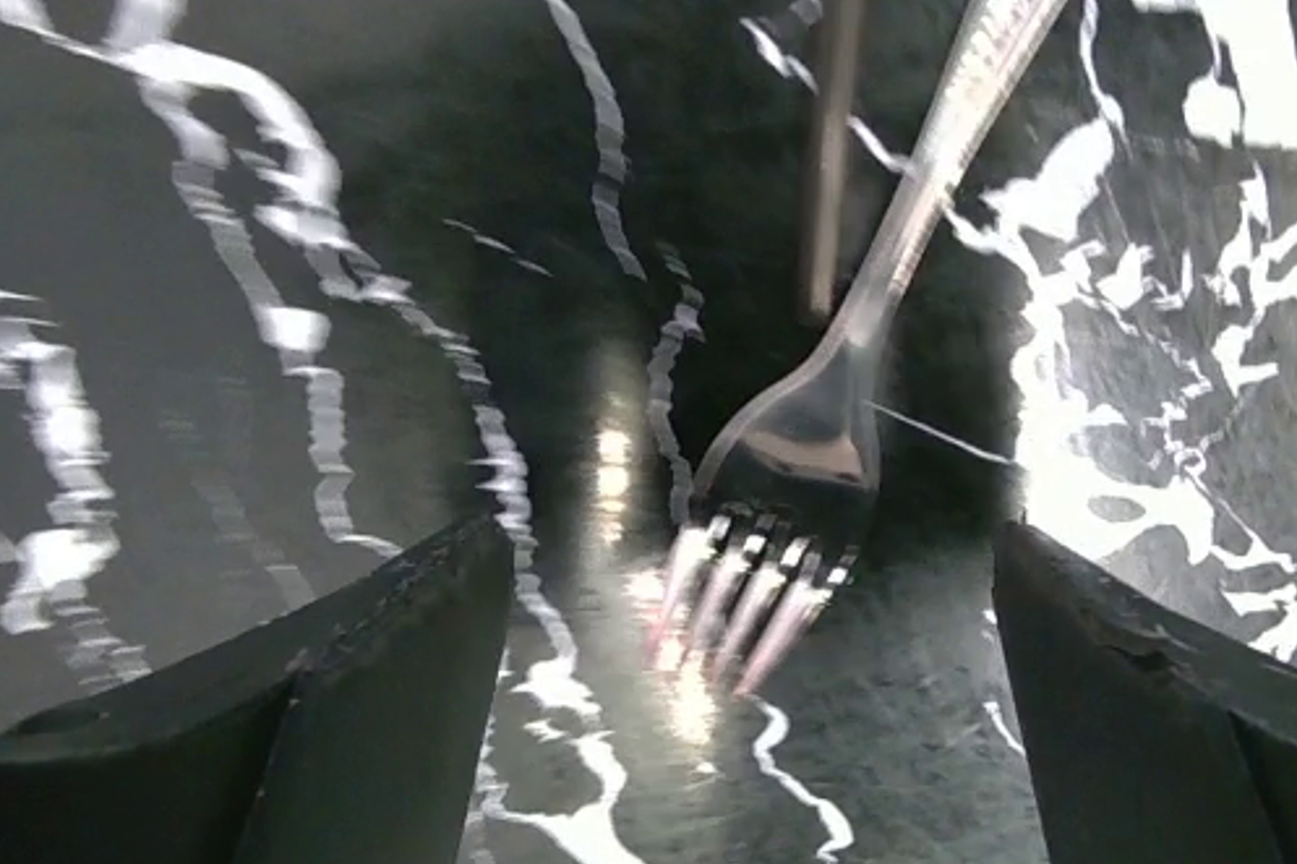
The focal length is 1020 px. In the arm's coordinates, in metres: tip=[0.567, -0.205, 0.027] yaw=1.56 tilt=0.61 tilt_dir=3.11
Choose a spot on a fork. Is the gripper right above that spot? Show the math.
Fork: pixel (786, 478)
Going straight down, the gripper lands at: (757, 519)
Offset right in the image ≈ 0.004 m
Offset up in the image ≈ 0.007 m
Image right, in the arm's axes = (cos(yaw), sin(yaw)) = (cos(1.56), sin(1.56)) = (0.011, 1.000)
Image up, in the arm's axes = (-sin(yaw), cos(yaw)) = (-1.000, 0.011)
Move = offset right × image right + offset up × image up = 0.004 × (0.011, 1.000) + 0.007 × (-1.000, 0.011) = (-0.007, 0.004) m
Target = tip + move = (0.567, -0.205) + (-0.007, 0.004) = (0.560, -0.201) m
Distance to move = √((-0.007)² + 0.004²) = 0.008 m
Lined up (within 0.02 m)? 0.008 < 0.02, so yes
